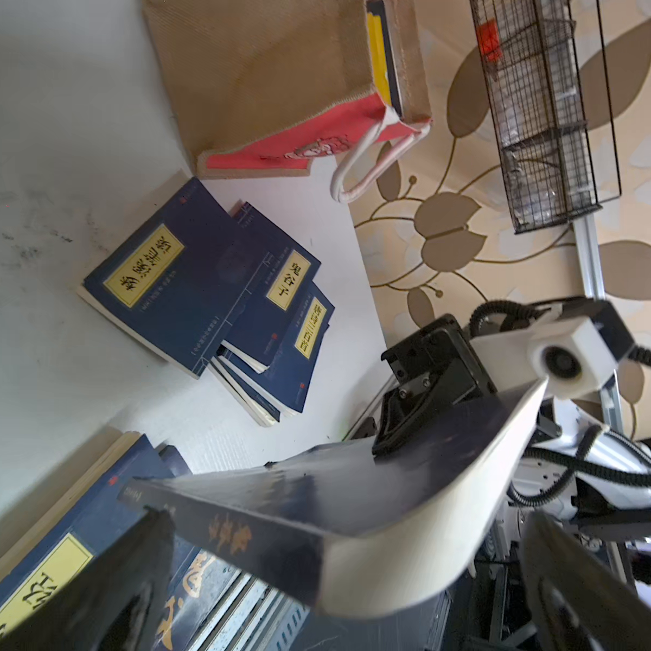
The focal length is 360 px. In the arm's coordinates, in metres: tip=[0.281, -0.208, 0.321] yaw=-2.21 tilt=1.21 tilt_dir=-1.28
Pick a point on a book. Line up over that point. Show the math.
Book: pixel (173, 286)
Spot straight below the gripper: (223, 519)
Error right in the image ≈ 0.094 m (as if seen from straight overhead; perspective puts the point's pixel left of the landing spot)
Error up in the image ≈ 0.182 m
Image right, in the arm's axes = (cos(yaw), sin(yaw)) = (cos(-2.21), sin(-2.21)) = (-0.597, -0.803)
Image up, in the arm's axes = (-sin(yaw), cos(yaw)) = (0.803, -0.597)
Move = error right × image right + error up × image up = 0.094 × (-0.597, -0.803) + 0.182 × (0.803, -0.597) = (0.090, -0.184) m
Target = tip + move = (0.281, -0.208) + (0.090, -0.184) = (0.371, -0.392) m
Length of the move = √(0.090² + (-0.184)²) = 0.205 m
Already lined up (within 0.02 m)? 0.205 ≥ 0.02, so no
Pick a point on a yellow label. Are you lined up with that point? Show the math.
Yellow label: pixel (130, 281)
Spot straight below the gripper: (223, 519)
Error right in the image ≈ 0.056 m (as if seen from straight overhead; perspective puts the point's pixel left of the landing spot)
Error up in the image ≈ 0.171 m
Image right, in the arm's axes = (cos(yaw), sin(yaw)) = (cos(-2.21), sin(-2.21)) = (-0.597, -0.803)
Image up, in the arm's axes = (-sin(yaw), cos(yaw)) = (0.803, -0.597)
Move = error right × image right + error up × image up = 0.056 × (-0.597, -0.803) + 0.171 × (0.803, -0.597) = (0.104, -0.147) m
Target = tip + move = (0.281, -0.208) + (0.104, -0.147) = (0.385, -0.355) m
Length of the move = √(0.104² + (-0.147)²) = 0.180 m
Lined up (within 0.02 m)? 0.180 ≥ 0.02, so no
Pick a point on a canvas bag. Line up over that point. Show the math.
Canvas bag: pixel (268, 77)
Spot straight below the gripper: (223, 519)
Error right in the image ≈ 0.088 m
Error up in the image ≈ 0.372 m
Image right, in the arm's axes = (cos(yaw), sin(yaw)) = (cos(-2.21), sin(-2.21)) = (-0.597, -0.803)
Image up, in the arm's axes = (-sin(yaw), cos(yaw)) = (0.803, -0.597)
Move = error right × image right + error up × image up = 0.088 × (-0.597, -0.803) + 0.372 × (0.803, -0.597) = (0.246, -0.293) m
Target = tip + move = (0.281, -0.208) + (0.246, -0.293) = (0.527, -0.501) m
Length of the move = √(0.246² + (-0.293)²) = 0.383 m
Already lined up (within 0.02 m)? 0.383 ≥ 0.02, so no
